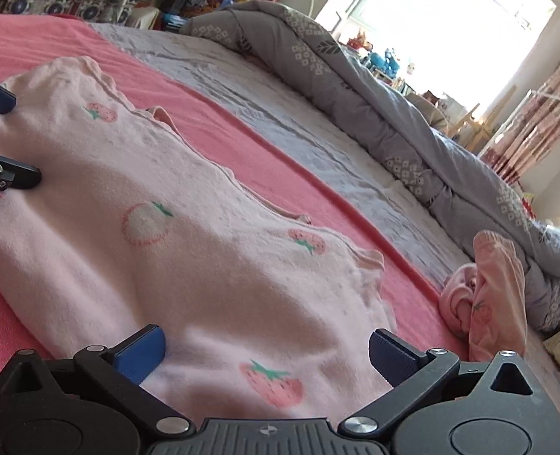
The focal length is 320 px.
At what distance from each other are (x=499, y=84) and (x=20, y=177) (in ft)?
8.777

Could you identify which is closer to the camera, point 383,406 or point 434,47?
point 383,406

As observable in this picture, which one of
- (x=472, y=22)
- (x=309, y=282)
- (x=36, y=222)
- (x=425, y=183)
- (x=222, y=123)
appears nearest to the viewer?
(x=36, y=222)

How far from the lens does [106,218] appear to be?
0.164 metres

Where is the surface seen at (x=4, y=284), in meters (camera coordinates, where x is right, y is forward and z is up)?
(-0.125, 0.103, -0.023)

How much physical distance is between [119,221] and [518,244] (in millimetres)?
978

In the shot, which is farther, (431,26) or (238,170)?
(431,26)

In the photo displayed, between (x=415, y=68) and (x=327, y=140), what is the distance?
8.193ft

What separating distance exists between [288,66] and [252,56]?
151 mm

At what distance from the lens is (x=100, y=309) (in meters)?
0.129

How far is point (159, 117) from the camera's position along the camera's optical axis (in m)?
0.300

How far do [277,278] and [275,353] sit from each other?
1.93 inches

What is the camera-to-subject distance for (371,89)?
33.60 inches

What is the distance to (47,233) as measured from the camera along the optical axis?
13.8cm

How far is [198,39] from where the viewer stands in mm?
846

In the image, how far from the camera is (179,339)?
0.469ft

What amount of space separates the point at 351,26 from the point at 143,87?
300.6 cm

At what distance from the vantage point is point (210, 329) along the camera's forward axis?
15.4 cm

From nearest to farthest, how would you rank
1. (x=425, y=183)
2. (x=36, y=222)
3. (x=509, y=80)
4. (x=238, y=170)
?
(x=36, y=222)
(x=238, y=170)
(x=425, y=183)
(x=509, y=80)

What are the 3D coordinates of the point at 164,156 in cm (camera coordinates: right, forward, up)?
(-8.7, 22.9, 5.5)

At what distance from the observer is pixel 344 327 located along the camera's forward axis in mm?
188

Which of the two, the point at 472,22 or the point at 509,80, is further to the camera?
the point at 472,22

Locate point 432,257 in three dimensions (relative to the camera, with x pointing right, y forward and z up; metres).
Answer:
(0.293, 0.565, -0.052)
